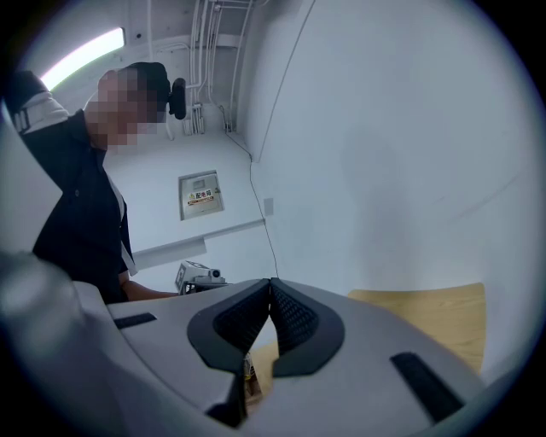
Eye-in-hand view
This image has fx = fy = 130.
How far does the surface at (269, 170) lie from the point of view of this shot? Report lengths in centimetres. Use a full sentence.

The distance from the camera to the surface at (269, 170) is 123.3 centimetres.

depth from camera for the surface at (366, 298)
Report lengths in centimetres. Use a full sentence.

The camera sees the surface at (366, 298) at a depth of 46.2 centimetres.

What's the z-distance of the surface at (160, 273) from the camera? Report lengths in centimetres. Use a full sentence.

The surface at (160, 273) sits 99.3 centimetres from the camera.

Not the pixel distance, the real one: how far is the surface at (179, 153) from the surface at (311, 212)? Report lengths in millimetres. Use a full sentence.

distance from the surface at (179, 153) to the surface at (311, 212) is roughly 1799 millimetres

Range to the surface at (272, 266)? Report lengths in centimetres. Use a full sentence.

From where the picture was taken, the surface at (272, 266) is about 127.0 centimetres away.

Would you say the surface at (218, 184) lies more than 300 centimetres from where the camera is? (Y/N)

N

